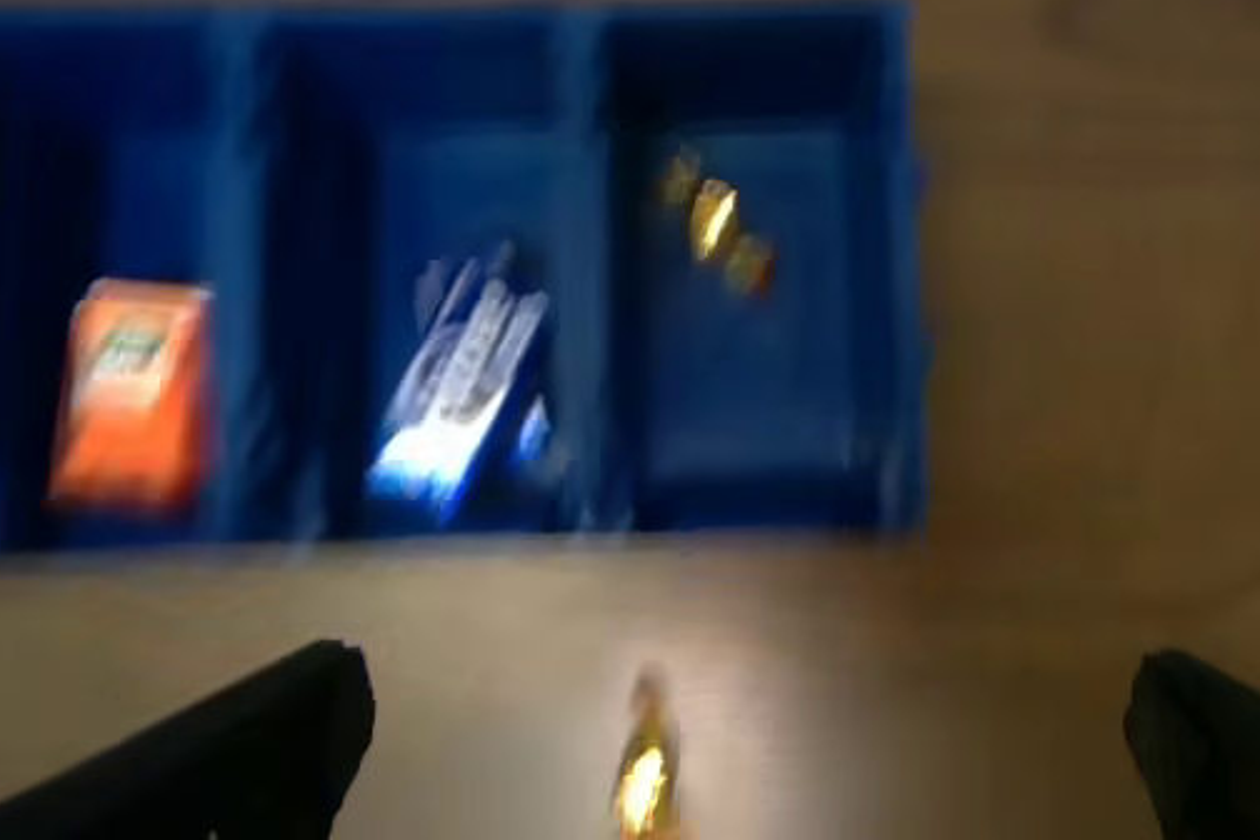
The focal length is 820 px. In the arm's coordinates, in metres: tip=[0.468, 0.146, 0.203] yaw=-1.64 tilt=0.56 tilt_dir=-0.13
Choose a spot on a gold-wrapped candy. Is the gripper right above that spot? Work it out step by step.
Gold-wrapped candy: at (716, 218)
Going straight down, the gripper lands at: (739, 516)
Error right in the picture: about -0.012 m
Error up in the picture: about 0.112 m
Picture right, in the arm's axes = (cos(yaw), sin(yaw)) = (cos(-1.64), sin(-1.64)) = (-0.069, -0.998)
Picture up, in the arm's axes = (-sin(yaw), cos(yaw)) = (0.998, -0.069)
Move = error right * picture right + error up * picture up = -0.012 * (-0.069, -0.998) + 0.112 * (0.998, -0.069) = (0.113, 0.004) m
New position = tip + move = (0.468, 0.146) + (0.113, 0.004) = (0.581, 0.150) m
Distance to move = sqrt(0.113^2 + 0.004^2) = 0.113 m
Lined up (within 0.02 m)? 0.113 >= 0.02, so no
